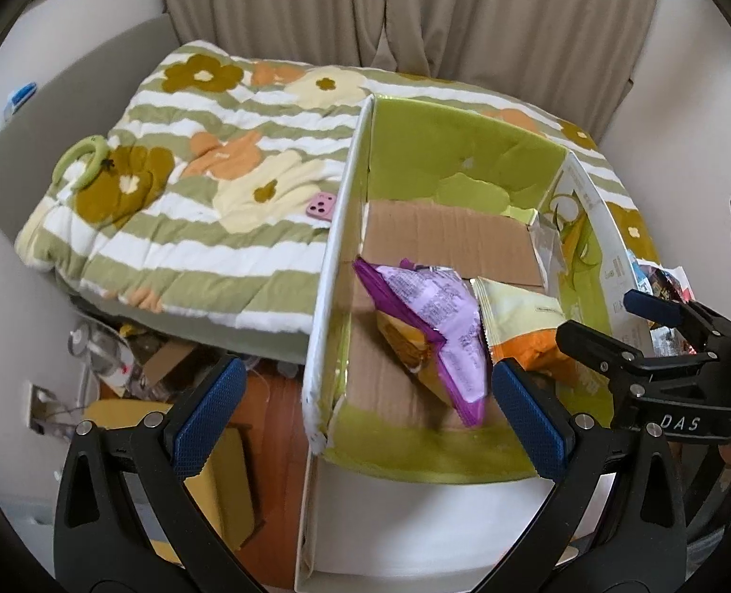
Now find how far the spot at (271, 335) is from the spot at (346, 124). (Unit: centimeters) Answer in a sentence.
From the spot at (346, 124) to the spot at (271, 335) it is 60.0 cm.
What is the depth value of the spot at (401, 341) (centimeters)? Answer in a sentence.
Measured from the camera, the spot at (401, 341) is 19.9 cm away.
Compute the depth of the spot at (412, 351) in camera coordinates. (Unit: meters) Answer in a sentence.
Measured from the camera, the spot at (412, 351) is 0.195 m away.
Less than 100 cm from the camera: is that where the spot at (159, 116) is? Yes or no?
yes
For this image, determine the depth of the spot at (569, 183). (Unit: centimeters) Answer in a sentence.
The depth of the spot at (569, 183) is 25.7 cm.
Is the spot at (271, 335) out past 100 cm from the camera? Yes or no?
no
